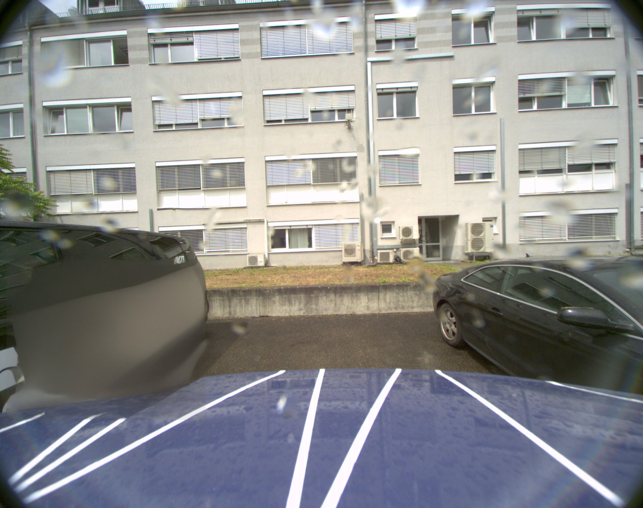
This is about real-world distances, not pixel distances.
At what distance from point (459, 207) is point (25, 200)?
1721cm

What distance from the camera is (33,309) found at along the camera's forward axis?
1.85m

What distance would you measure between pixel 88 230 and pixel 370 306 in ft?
45.0

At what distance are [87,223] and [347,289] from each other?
13060mm

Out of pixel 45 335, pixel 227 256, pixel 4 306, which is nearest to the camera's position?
pixel 45 335

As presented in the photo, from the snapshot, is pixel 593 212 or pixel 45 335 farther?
pixel 593 212

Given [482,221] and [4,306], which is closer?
[4,306]

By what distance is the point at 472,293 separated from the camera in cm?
309

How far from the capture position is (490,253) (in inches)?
381

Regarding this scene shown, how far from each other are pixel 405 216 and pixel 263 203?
6.56 metres

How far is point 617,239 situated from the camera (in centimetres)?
1017

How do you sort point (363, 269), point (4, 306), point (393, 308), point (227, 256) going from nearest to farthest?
point (4, 306) → point (393, 308) → point (363, 269) → point (227, 256)

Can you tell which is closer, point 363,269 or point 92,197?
point 363,269

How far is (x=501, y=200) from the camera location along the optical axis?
10163 millimetres

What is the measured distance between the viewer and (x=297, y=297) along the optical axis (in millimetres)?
5066

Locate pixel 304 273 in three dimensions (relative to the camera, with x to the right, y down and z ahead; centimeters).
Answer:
(-73, 68, 897)

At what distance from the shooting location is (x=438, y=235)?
486 inches

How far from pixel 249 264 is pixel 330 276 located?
172 inches

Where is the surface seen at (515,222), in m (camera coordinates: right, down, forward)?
(8.69, -1.53, 10.18)

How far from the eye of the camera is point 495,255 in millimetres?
10260

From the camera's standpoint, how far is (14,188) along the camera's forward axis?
827 centimetres

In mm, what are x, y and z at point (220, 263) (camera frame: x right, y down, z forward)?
(-4807, 313, 10639)

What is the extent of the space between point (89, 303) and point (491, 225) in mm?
12376
